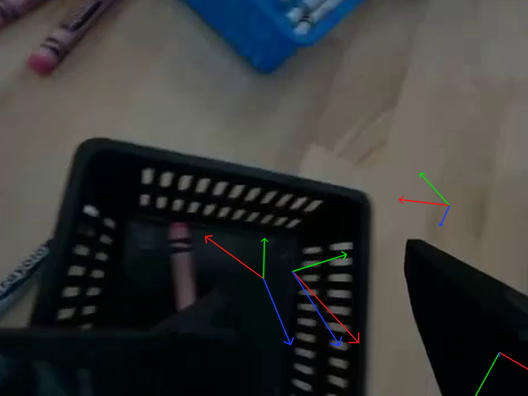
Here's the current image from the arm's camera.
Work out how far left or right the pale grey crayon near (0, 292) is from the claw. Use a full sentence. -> The side-to-side move that centers the gripper on the pale grey crayon near (0, 292) is 13.1 cm to the left.
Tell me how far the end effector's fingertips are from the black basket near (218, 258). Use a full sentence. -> The gap from the gripper tips to the black basket near (218, 258) is around 9.3 cm.
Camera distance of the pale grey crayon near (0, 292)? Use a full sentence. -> The range from the camera to the pale grey crayon near (0, 292) is 14.0 cm.
